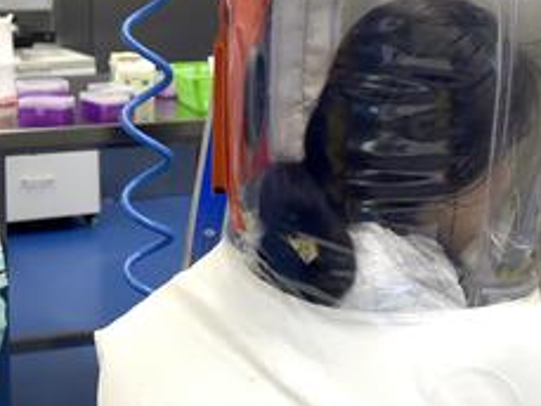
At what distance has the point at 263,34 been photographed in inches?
43.1

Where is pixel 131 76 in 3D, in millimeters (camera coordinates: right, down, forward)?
(-413, -376, 3489)

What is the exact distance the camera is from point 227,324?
1083 millimetres

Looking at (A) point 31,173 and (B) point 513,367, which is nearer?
(B) point 513,367

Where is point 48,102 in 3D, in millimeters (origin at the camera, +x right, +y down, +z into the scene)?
(-596, -270, 3135)

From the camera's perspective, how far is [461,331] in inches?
39.1

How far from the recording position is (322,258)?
3.35ft

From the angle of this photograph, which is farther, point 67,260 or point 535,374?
point 67,260

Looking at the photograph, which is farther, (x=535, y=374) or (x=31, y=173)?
(x=31, y=173)

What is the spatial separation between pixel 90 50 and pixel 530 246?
4.83 metres

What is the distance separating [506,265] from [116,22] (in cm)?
486

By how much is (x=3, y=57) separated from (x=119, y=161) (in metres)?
2.51

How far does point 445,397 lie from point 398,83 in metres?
0.25

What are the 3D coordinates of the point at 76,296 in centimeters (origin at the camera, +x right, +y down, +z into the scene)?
(-74, 36, 450)

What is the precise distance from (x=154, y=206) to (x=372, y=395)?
4750 mm

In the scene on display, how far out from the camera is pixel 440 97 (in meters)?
0.99

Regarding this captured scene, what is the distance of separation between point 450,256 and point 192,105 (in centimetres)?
232

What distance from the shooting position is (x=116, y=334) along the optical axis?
1.19 metres

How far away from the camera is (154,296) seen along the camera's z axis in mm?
1203

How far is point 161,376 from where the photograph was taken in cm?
109

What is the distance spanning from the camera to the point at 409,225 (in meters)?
1.03
